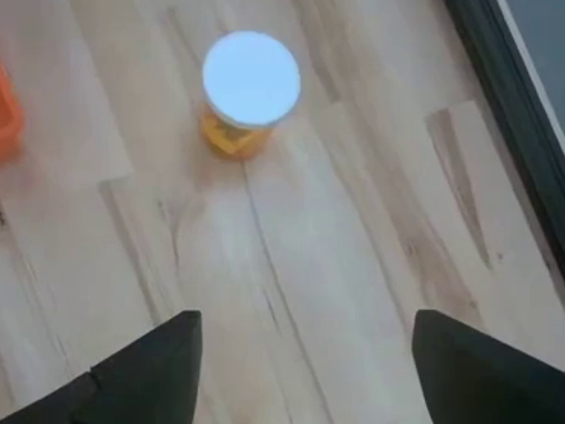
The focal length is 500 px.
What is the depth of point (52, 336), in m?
0.254
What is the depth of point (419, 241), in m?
0.297
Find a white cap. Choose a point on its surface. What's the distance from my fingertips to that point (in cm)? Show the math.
Where the fingertips would meet: at (309, 329), depth ~ 10.9 cm
White cap: at (252, 75), depth ~ 22.2 cm
Ahead = object depth - fingertip depth = 22.2 - 10.9 = 11.3 cm
Right of the fingertips ~ -1.5 cm
Down from the fingertips ~ -9.4 cm
Straight-line distance = sqrt(ahead**2 + right**2 + down**2) = sqrt(11.3**2 + (-1.5)**2 + (-9.4)**2) = 14.8 cm
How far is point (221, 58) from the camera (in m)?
0.221
